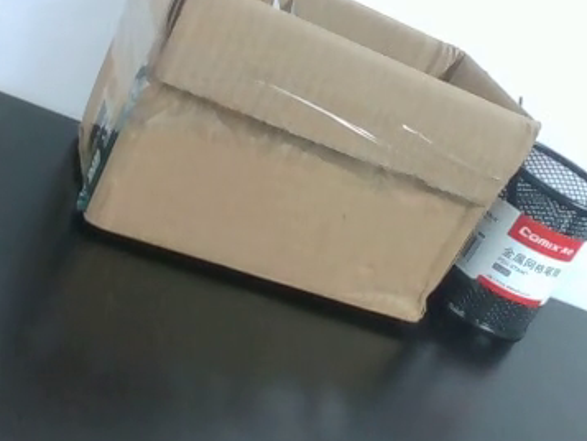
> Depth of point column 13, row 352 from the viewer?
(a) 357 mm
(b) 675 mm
a
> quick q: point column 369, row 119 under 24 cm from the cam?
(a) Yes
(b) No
b
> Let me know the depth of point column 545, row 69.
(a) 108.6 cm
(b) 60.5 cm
b
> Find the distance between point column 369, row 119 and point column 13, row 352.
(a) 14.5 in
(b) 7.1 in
b
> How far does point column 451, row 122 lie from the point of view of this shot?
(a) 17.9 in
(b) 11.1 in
a
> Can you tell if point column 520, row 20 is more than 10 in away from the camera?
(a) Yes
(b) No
a
